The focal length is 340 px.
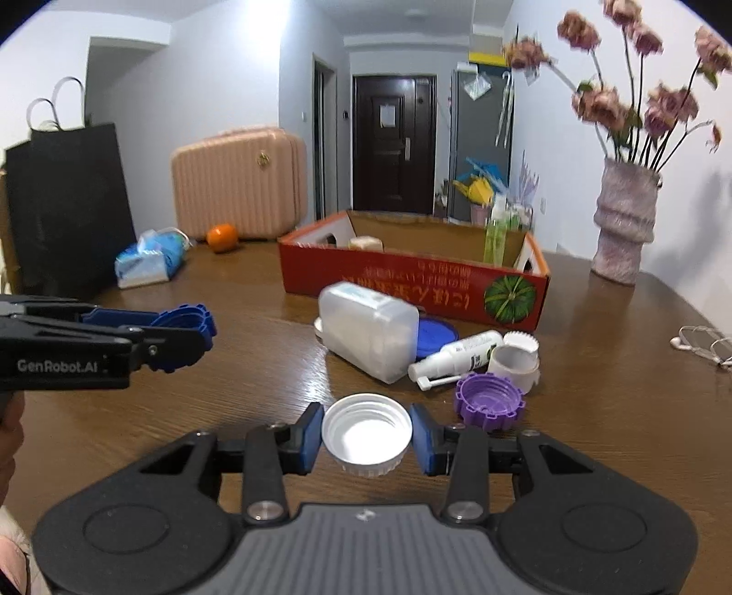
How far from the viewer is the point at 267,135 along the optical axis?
582mm

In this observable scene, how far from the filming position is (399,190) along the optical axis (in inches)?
181.91

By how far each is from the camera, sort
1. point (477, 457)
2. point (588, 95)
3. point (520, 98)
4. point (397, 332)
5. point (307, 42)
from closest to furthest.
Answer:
1. point (477, 457)
2. point (397, 332)
3. point (588, 95)
4. point (520, 98)
5. point (307, 42)

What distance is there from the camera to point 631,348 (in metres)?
0.333

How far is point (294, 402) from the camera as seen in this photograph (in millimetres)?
268

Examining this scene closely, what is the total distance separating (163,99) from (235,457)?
391.4 centimetres

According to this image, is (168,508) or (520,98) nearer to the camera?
(168,508)

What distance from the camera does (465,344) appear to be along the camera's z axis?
29.3 cm

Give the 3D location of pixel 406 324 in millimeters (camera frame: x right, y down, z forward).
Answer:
(32, -2, 273)

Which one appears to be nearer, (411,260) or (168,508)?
(168,508)

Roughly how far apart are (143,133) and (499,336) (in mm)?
4028

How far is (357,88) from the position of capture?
3995 millimetres

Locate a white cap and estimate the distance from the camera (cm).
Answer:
(366,433), 14.4 cm

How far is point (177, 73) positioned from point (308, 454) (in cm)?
385.9

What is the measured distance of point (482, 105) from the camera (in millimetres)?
2456

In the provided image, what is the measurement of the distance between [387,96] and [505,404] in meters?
5.002

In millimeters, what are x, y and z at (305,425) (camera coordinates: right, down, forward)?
(-22, 35, 115)

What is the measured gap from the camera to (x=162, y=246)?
516mm
